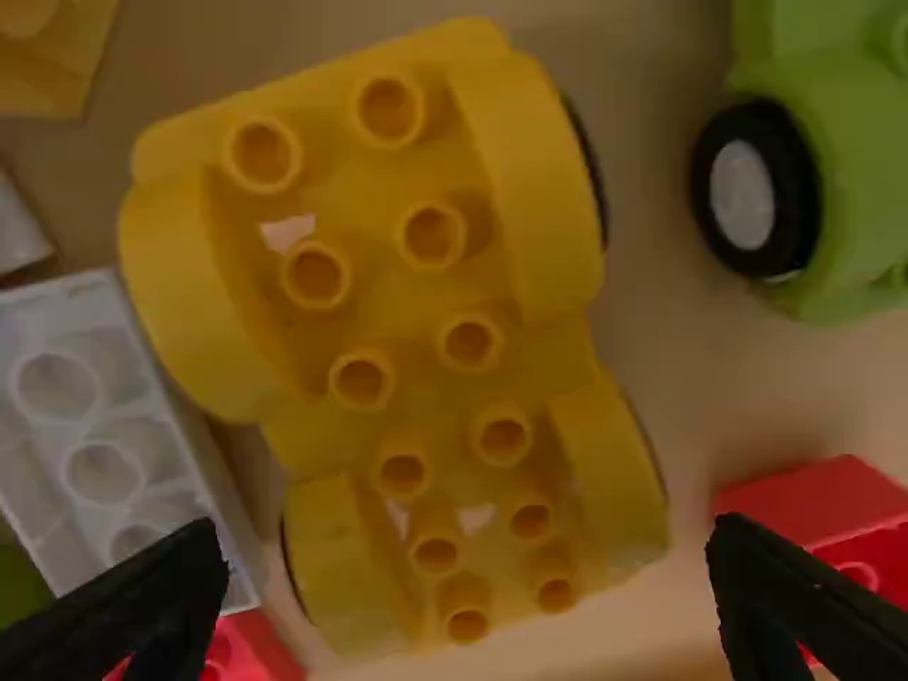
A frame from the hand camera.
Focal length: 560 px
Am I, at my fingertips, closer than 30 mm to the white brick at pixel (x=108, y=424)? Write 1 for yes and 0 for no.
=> 0
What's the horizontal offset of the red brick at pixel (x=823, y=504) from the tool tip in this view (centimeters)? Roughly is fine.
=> About 7 cm to the right, I think.
